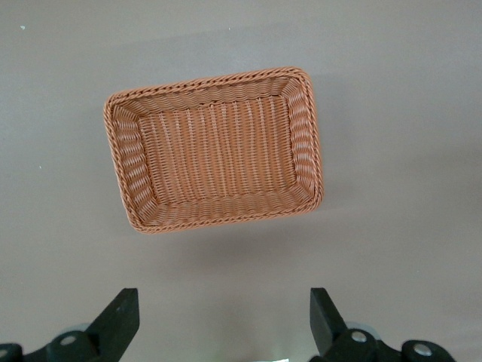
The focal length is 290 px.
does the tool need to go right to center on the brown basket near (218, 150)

no

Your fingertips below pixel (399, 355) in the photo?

No.

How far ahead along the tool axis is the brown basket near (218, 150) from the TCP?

About 38.4 centimetres, forward only.

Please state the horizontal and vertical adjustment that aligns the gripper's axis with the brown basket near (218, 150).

Move 3.6 centimetres to the left and 9.1 centimetres up.

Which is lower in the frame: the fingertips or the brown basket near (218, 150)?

The fingertips are lower in the frame.

